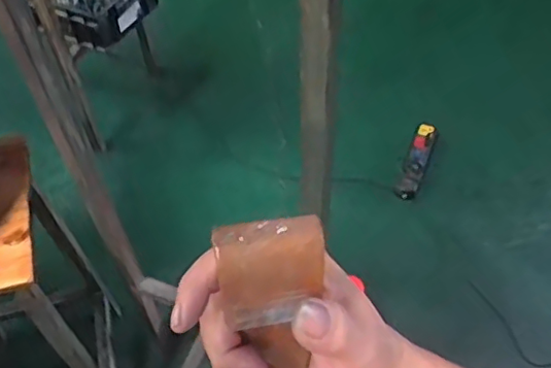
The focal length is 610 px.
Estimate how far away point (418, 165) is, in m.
1.776
